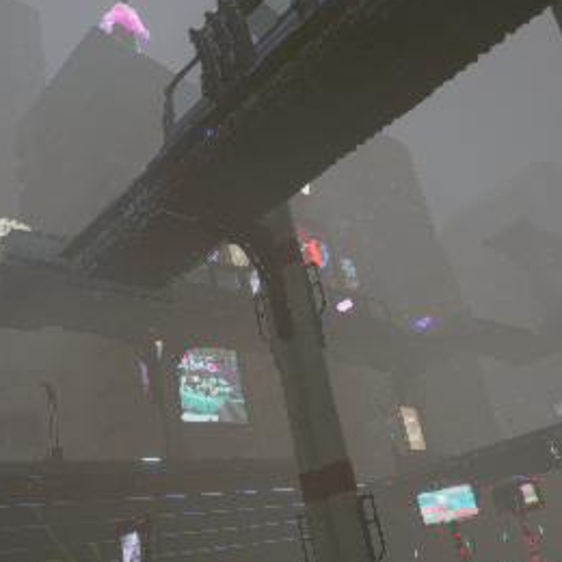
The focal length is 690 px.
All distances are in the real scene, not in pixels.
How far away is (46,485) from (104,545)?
393 centimetres

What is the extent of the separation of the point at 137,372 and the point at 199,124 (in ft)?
102

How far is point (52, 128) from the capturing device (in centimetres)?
6731

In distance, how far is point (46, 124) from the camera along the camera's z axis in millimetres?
68602

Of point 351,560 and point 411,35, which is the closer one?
point 411,35

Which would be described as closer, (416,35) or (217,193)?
(416,35)

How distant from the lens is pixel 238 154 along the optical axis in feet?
78.1

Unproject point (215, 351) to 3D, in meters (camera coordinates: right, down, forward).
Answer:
(-5.54, 5.83, 56.58)

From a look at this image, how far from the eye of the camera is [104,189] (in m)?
59.0

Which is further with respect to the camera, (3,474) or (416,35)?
(3,474)

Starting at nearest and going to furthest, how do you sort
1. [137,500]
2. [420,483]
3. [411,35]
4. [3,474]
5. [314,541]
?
[411,35], [314,541], [3,474], [137,500], [420,483]

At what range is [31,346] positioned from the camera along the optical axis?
5047 centimetres

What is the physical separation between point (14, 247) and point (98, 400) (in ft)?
68.7

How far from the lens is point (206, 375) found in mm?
54783

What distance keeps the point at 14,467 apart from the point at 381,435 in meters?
48.8

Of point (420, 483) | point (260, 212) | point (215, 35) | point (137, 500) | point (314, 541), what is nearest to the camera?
point (215, 35)

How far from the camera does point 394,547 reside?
4577cm

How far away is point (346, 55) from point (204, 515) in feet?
83.3

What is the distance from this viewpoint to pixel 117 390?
49.1 m

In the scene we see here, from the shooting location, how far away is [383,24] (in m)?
19.7

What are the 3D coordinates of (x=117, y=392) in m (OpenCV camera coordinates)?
(-11.83, 8.04, 49.08)

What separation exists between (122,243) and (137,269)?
2477 millimetres

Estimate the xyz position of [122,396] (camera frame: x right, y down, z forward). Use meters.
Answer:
(-11.43, 8.29, 48.71)
